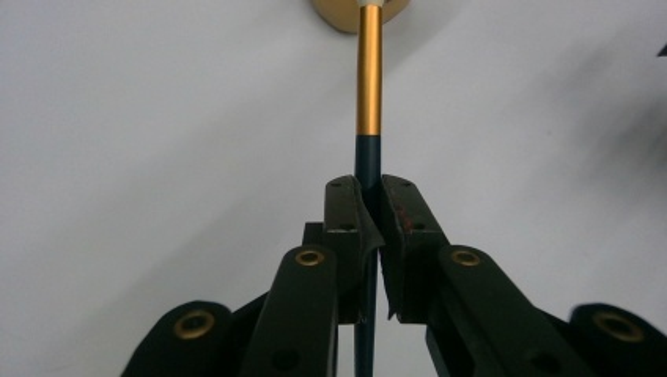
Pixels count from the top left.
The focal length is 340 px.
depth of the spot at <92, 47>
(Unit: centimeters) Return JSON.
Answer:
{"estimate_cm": 22.2}
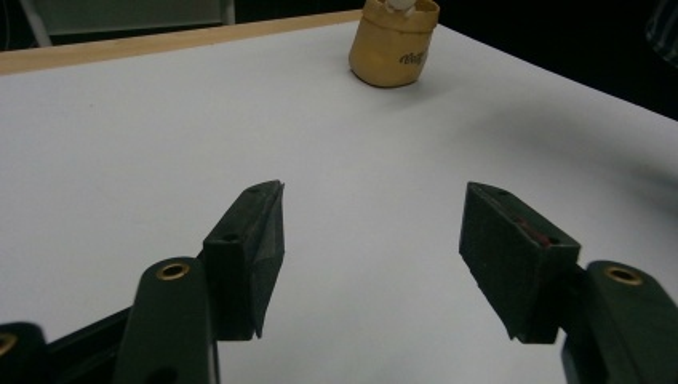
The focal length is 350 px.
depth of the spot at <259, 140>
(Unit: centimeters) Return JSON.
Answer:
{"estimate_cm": 27.2}
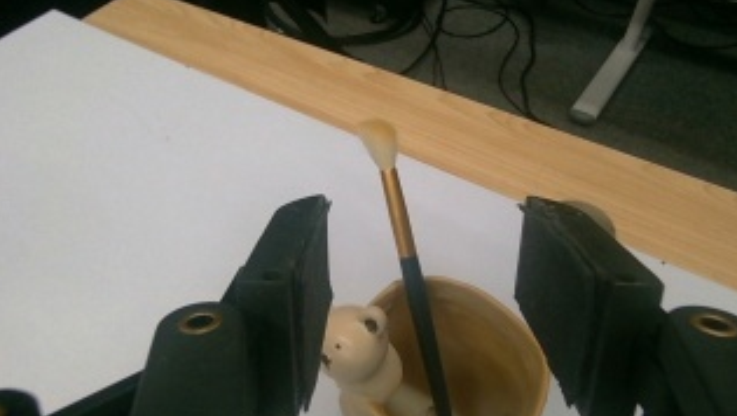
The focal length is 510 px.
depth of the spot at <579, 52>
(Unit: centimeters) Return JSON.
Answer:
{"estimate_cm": 155.1}
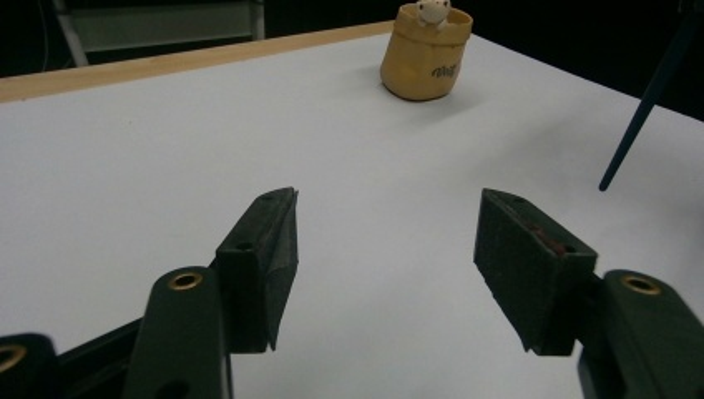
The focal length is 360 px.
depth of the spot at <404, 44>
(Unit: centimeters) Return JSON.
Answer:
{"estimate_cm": 35.0}
